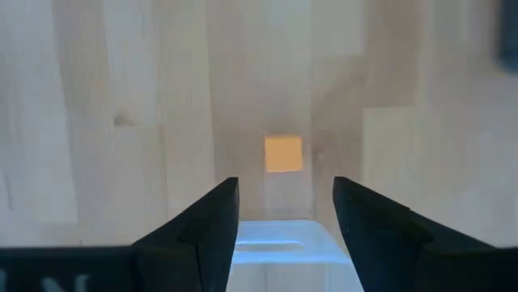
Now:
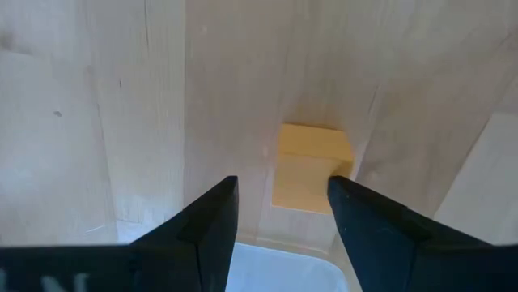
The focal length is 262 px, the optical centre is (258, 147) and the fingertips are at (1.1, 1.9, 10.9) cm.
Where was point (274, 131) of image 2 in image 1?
[261, 143]
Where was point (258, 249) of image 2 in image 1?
[262, 223]
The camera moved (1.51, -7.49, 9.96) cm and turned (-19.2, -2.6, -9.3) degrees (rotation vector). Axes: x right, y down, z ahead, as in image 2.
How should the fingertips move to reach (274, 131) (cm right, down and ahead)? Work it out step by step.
Same point in image 1: (261, 143)
Lens distortion: small
Corrected for the turn = (261, 143) rotated by (19.2, 2.6, 9.3) degrees = (282, 53)
Parallax in y = 53 − 131 = -78 px
Pixels from centre = 53 − 147 = -94 px
Depth = (focal length × move down − pixels from centre × move ahead) / parallax = (262 × (-7.49) − (-94) × 9.96) / (-78) = (-1962.38 − (-936.24)) / (-78) = -1026.14 / (-78) = 13.2 cm
Right of the camera = (x − centre x) × depth / focal length = (274 − 258) × 13.2 / 262 = 0.8 cm
Down from the camera = (y − centre y) × depth / focal length = (131 − 147) × 13.2 / 262 = -0.8 cm
From the fingertips = (right, down, depth) − fingertips = (0.8, -0.8, 13.2) − (1.1, 1.9, 10.9) = (-0.3, -2.7, 2.3) cm
If I closed now, would that point be between the fingertips? no
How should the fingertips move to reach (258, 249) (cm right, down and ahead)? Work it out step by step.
Same point in image 1: (262, 223)
Lens distortion: small
Corrected for the turn = (262, 223) rotated by (19.2, 2.6, 9.3) degrees = (269, 134)
Parallax in y = 134 − 249 = -115 px
Pixels from centre = 134 − 147 = -13 px
Depth = (focal length × move down − pixels from centre × move ahead) / parallax = (262 × (-7.49) − (-13) × 9.96) / (-115) = (-1962.38 − (-129.48)) / (-115) = -1832.9 / (-115) = 15.9 cm
Right of the camera = (x − centre x) × depth / focal length = (258 − 258) × 15.9 / 262 = 0.0 cm
Down from the camera = (y − centre y) × depth / focal length = (249 − 147) × 15.9 / 262 = 6.2 cm
From the fingertips = (right, down, depth) − fingertips = (0.0, 6.2, 15.9) − (1.1, 1.9, 10.9) = (-1.1, 4.3, 5.0) cm
If I closed now, would that point be between the fingertips? no
